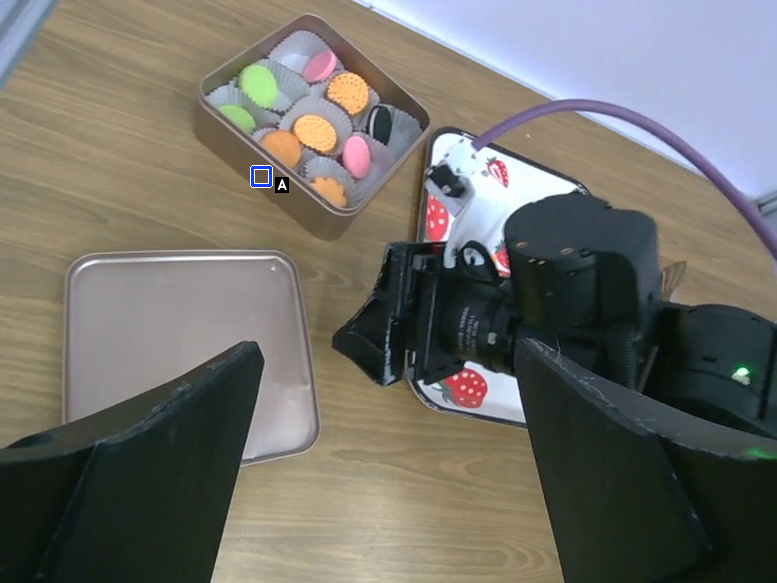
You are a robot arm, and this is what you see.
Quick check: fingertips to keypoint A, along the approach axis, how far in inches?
11.6
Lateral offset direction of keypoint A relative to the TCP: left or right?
left
